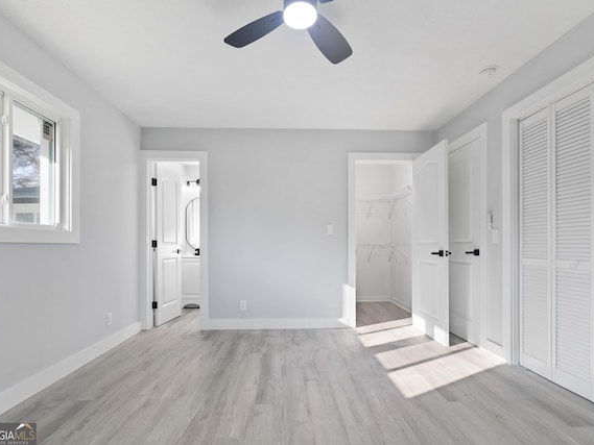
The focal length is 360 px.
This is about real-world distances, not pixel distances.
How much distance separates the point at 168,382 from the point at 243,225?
78.1 inches

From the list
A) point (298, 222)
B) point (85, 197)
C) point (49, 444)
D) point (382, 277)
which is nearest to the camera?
point (49, 444)

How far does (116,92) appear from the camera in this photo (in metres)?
3.22

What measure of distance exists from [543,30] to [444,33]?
625 millimetres

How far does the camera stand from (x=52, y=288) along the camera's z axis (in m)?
2.56

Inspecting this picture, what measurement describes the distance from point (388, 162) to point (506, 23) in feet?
7.42

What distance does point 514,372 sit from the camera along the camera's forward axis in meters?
2.67

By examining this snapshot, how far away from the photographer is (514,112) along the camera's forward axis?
9.19ft

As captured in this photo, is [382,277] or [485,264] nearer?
[485,264]

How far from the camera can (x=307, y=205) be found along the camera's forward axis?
422 centimetres

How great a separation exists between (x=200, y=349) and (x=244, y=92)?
2405 millimetres

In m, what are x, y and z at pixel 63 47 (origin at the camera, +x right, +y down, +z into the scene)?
(-1.61, -1.21, 2.48)

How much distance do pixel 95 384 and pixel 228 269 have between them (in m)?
1.82

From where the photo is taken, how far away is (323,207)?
4.23 m

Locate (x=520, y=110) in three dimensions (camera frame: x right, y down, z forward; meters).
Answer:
(1.74, -0.87, 2.73)

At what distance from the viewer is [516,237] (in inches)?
112

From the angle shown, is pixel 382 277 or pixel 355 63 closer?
pixel 355 63

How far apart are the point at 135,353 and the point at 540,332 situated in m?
3.34

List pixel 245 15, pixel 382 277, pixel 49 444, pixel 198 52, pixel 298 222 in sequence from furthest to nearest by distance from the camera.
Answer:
pixel 382 277, pixel 298 222, pixel 198 52, pixel 245 15, pixel 49 444

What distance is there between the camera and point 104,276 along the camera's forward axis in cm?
332

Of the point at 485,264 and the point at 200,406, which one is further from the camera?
the point at 485,264

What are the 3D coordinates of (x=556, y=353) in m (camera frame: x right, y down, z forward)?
(1.80, 0.91, 2.42)

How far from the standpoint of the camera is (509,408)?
2.12 metres
